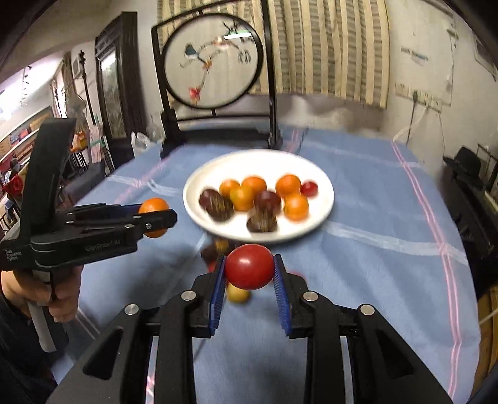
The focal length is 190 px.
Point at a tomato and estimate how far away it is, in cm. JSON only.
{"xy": [249, 264], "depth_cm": 10.8}
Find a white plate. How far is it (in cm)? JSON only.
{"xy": [270, 164], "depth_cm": 40.6}
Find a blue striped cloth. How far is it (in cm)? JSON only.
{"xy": [388, 247], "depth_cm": 22.9}
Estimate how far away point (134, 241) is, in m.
0.11
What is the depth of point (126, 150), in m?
1.44
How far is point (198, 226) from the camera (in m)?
0.30
